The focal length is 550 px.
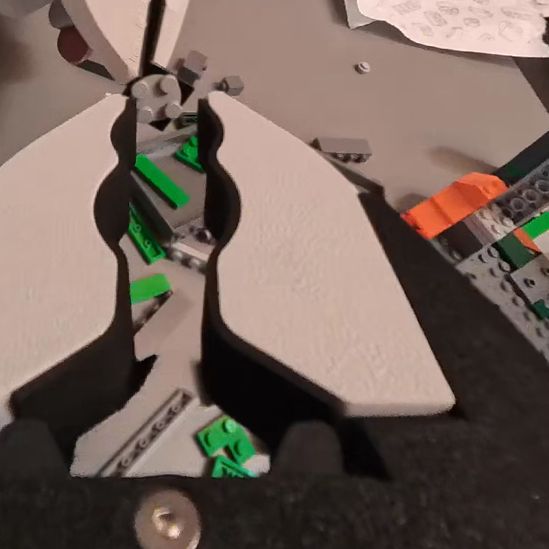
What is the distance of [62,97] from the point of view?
237 mm

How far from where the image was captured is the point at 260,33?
0.32m

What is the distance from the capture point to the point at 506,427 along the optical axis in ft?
0.24

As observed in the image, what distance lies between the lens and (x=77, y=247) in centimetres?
8.1

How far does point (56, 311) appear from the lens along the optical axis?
0.240 feet

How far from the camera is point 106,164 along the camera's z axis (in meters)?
0.10

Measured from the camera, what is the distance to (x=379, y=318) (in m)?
0.08

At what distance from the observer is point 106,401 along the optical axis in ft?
0.26
